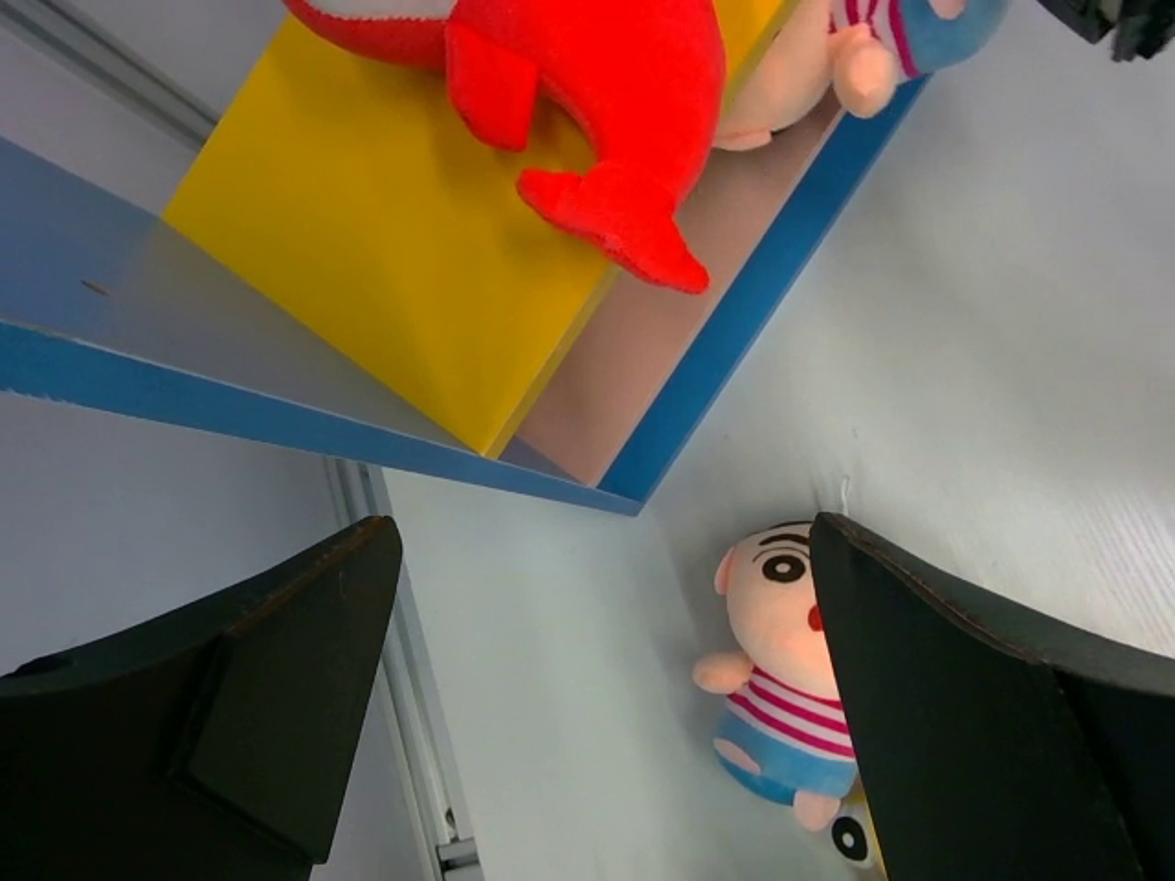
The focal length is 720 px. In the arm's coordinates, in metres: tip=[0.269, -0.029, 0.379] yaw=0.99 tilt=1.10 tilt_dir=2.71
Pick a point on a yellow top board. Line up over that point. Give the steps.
Yellow top board: pixel (340, 188)
Going straight down, the gripper lands at: (746, 573)
Gap right in the image: about -0.136 m
Gap up in the image: about 0.153 m
Image right, in the arm's axes = (cos(yaw), sin(yaw)) = (cos(0.99), sin(0.99)) = (0.549, 0.836)
Image up, in the arm's axes = (-sin(yaw), cos(yaw)) = (-0.836, 0.549)
Move = gap right * image right + gap up * image up = -0.136 * (0.549, 0.836) + 0.153 * (-0.836, 0.549) = (-0.203, -0.030) m
Target = tip + move = (0.269, -0.029) + (-0.203, -0.030) = (0.066, -0.059) m
Length of the move = sqrt((-0.203)^2 + (-0.030)^2) = 0.205 m
Already lined up (within 0.02 m)? 0.205 >= 0.02, so no
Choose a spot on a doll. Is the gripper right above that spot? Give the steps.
Doll: pixel (781, 742)
Going straight down, the gripper lands at: (746, 573)
Gap right in the image: about 0.014 m
Gap up in the image: about -0.095 m
Image right, in the arm's axes = (cos(yaw), sin(yaw)) = (cos(0.99), sin(0.99)) = (0.549, 0.836)
Image up, in the arm's axes = (-sin(yaw), cos(yaw)) = (-0.836, 0.549)
Move = gap right * image right + gap up * image up = 0.014 * (0.549, 0.836) + (-0.095) * (-0.836, 0.549) = (0.087, -0.040) m
Target = tip + move = (0.269, -0.029) + (0.087, -0.040) = (0.356, -0.069) m
Length of the move = sqrt(0.087^2 + (-0.040)^2) = 0.096 m
Lined up (within 0.02 m)? 0.096 >= 0.02, so no
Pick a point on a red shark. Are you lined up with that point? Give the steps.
Red shark: pixel (634, 68)
Going straight down, the gripper lands at: (746, 573)
Gap right in the image: about -0.001 m
Gap up in the image: about 0.146 m
Image right, in the arm's axes = (cos(yaw), sin(yaw)) = (cos(0.99), sin(0.99)) = (0.549, 0.836)
Image up, in the arm's axes = (-sin(yaw), cos(yaw)) = (-0.836, 0.549)
Move = gap right * image right + gap up * image up = -0.001 * (0.549, 0.836) + 0.146 * (-0.836, 0.549) = (-0.123, 0.079) m
Target = tip + move = (0.269, -0.029) + (-0.123, 0.079) = (0.146, 0.050) m
Length of the move = sqrt((-0.123)^2 + 0.079^2) = 0.146 m
Lined up (within 0.02 m)? 0.146 >= 0.02, so no
